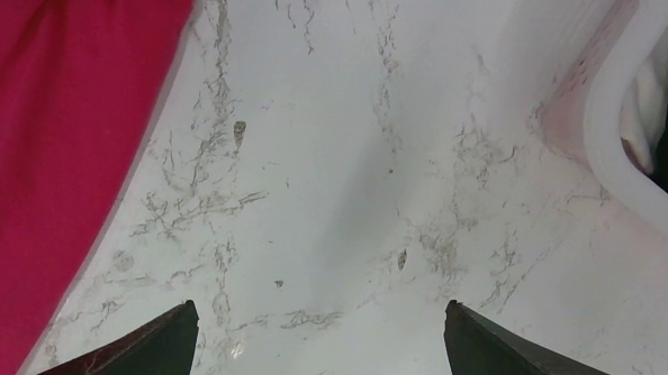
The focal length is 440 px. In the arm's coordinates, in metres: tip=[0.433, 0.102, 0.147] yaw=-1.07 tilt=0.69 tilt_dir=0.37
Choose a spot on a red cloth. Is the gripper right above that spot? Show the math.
Red cloth: pixel (69, 60)
Spot straight below the gripper: (298, 249)
Error right in the picture ~ -0.120 m
Error up in the picture ~ 0.107 m
Picture right, in the arm's axes = (cos(yaw), sin(yaw)) = (cos(-1.07), sin(-1.07)) = (0.480, -0.877)
Picture up, in the arm's axes = (-sin(yaw), cos(yaw)) = (0.877, 0.480)
Move = error right * picture right + error up * picture up = -0.120 * (0.480, -0.877) + 0.107 * (0.877, 0.480) = (0.036, 0.157) m
Target = tip + move = (0.433, 0.102) + (0.036, 0.157) = (0.469, 0.259) m
Length of the move = sqrt(0.036**2 + 0.157**2) = 0.161 m
Lined up (within 0.02 m)? 0.161 >= 0.02, so no
